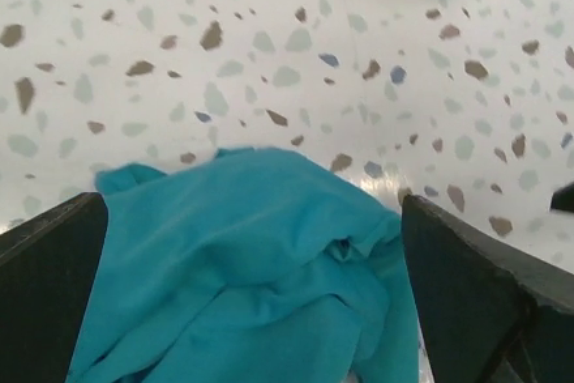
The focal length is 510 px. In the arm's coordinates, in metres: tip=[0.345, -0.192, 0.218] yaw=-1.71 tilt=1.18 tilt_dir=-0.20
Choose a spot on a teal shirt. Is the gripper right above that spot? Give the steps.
Teal shirt: pixel (252, 283)
Going straight down, the gripper lands at: (225, 242)
Gap right in the picture ≈ 0.015 m
Gap up in the picture ≈ -0.018 m
Picture right, in the arm's axes = (cos(yaw), sin(yaw)) = (cos(-1.71), sin(-1.71)) = (-0.139, -0.990)
Picture up, in the arm's axes = (-sin(yaw), cos(yaw)) = (0.990, -0.139)
Move = gap right × picture right + gap up × picture up = 0.015 × (-0.139, -0.990) + (-0.018) × (0.990, -0.139) = (-0.020, -0.012) m
Target = tip + move = (0.345, -0.192) + (-0.020, -0.012) = (0.325, -0.204) m
Distance to move = √((-0.020)² + (-0.012)²) = 0.023 m
Lined up (within 0.02 m)? 0.023 ≥ 0.02, so no
